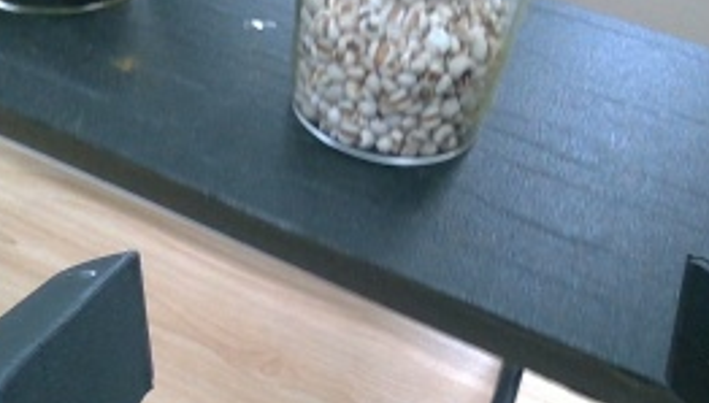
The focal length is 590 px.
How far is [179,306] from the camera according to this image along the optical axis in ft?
1.163

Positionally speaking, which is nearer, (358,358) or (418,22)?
(418,22)

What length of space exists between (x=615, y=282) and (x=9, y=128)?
164 mm

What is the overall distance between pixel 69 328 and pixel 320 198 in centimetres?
8.3

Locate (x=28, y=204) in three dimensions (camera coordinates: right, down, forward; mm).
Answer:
(-221, 2, 399)

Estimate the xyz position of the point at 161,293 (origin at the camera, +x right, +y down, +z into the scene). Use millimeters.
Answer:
(-119, 57, 361)

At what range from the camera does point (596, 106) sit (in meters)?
0.199

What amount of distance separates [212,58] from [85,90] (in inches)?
1.57

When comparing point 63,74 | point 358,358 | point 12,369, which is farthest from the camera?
point 358,358

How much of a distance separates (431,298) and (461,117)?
0.052 meters

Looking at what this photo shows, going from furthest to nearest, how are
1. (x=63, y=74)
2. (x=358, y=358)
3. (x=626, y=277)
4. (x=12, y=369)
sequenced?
(x=358, y=358), (x=63, y=74), (x=626, y=277), (x=12, y=369)

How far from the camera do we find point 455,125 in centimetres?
15.9

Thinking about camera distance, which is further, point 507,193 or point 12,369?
point 507,193

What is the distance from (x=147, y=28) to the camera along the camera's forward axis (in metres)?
0.198

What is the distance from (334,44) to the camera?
0.150 m

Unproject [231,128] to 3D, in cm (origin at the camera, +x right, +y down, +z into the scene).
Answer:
(-3.4, -2.0, 16.4)

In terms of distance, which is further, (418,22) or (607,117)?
(607,117)

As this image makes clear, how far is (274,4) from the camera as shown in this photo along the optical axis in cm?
22.3

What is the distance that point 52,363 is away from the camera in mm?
67

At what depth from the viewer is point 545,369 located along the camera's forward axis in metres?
0.129

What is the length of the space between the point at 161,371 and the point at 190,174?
21.2 cm

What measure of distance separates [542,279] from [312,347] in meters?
0.232

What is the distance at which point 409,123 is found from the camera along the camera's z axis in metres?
0.154
